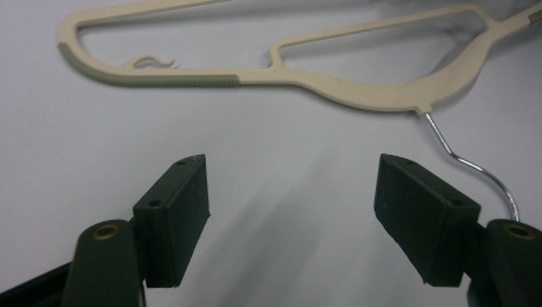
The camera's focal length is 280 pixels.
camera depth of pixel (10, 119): 153 mm
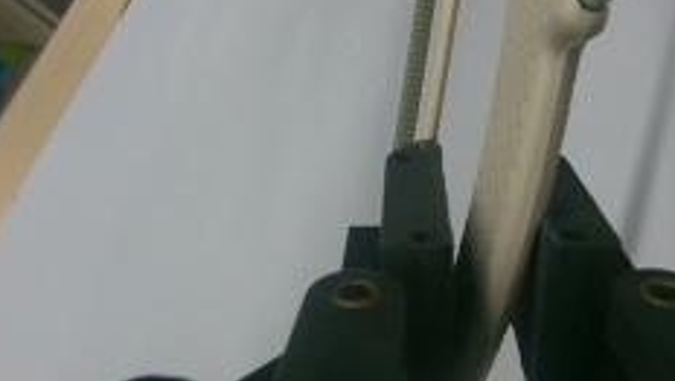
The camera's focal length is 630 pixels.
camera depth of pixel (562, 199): 84 mm
